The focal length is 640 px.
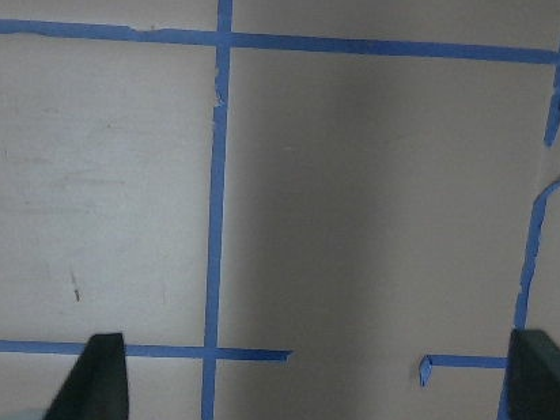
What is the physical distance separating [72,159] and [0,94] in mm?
65

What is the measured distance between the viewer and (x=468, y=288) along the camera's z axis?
489mm

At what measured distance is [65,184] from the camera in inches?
17.75

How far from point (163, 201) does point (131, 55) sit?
105 mm

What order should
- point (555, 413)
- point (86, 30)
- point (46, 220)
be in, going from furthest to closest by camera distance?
point (46, 220)
point (86, 30)
point (555, 413)

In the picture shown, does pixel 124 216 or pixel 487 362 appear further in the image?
pixel 487 362

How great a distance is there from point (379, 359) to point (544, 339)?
377 millimetres

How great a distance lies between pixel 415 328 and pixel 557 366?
380 mm

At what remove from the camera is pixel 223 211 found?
46.4cm

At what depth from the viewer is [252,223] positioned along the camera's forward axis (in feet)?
1.535

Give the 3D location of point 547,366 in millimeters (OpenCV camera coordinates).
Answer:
(52, 30, 126)

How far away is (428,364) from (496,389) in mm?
61

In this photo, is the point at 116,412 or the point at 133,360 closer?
the point at 116,412

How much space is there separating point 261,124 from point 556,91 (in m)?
0.210

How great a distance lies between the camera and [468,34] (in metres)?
0.437

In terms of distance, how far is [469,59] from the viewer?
0.442m

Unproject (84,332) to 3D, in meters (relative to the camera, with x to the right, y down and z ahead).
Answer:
(-0.149, 0.093, 0.485)

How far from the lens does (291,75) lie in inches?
17.31

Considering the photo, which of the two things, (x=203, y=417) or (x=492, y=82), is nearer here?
(x=492, y=82)

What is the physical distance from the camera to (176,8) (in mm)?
423

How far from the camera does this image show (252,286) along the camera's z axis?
1.579ft

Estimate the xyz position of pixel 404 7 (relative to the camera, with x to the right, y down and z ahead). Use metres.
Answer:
(0.085, -0.138, 0.430)

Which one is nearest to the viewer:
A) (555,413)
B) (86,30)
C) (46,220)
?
(555,413)
